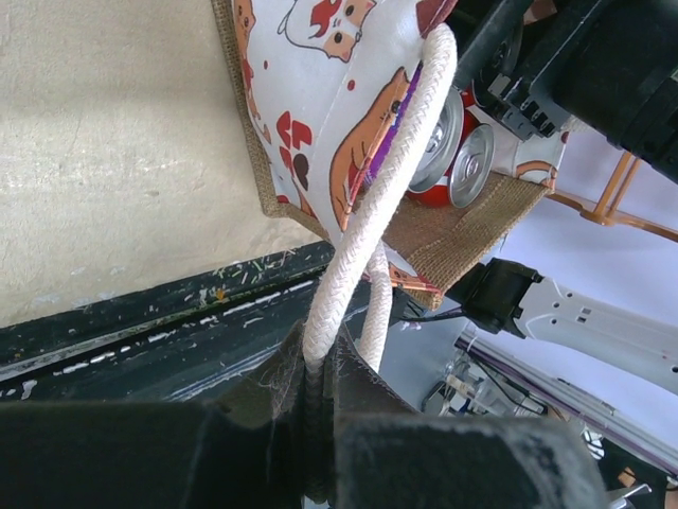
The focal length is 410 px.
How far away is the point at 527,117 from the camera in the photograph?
0.21m

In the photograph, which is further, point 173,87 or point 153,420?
point 173,87

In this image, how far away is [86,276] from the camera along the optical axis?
22.7 cm

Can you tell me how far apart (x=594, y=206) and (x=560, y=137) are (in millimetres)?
406

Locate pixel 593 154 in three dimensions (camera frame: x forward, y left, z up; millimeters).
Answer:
(651, -398, 166)

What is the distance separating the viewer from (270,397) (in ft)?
0.26

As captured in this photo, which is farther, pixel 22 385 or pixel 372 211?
pixel 22 385

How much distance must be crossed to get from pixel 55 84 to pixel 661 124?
0.26m

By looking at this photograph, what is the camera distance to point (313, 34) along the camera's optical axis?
0.15 m

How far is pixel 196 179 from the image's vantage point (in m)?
0.25

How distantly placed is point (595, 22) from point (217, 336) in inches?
11.90

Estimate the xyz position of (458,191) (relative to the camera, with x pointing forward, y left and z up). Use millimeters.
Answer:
(260, -72, 42)

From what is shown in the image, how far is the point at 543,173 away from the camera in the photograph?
26.9 cm

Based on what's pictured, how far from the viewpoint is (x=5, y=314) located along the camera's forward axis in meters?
0.20

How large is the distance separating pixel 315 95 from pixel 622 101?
0.426 feet

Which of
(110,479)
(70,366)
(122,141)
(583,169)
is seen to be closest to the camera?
(110,479)

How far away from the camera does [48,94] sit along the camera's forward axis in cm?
17.8
